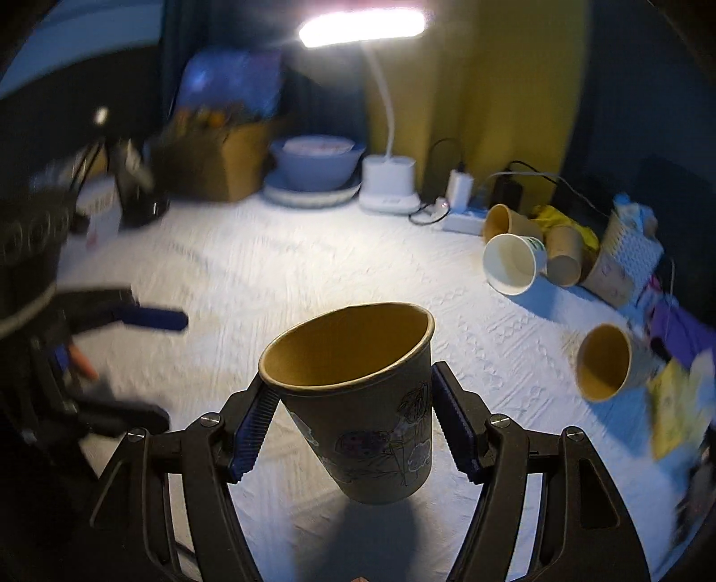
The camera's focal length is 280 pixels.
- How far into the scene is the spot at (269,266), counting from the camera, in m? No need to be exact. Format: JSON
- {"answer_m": 0.31}
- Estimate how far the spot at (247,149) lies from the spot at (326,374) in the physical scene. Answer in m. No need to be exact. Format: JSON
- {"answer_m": 0.42}
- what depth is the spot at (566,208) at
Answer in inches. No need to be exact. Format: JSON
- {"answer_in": 15}
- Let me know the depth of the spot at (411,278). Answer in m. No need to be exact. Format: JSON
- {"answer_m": 0.31}
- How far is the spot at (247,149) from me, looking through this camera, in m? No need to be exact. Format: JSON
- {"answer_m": 0.39}
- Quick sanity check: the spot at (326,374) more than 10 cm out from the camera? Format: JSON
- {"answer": true}
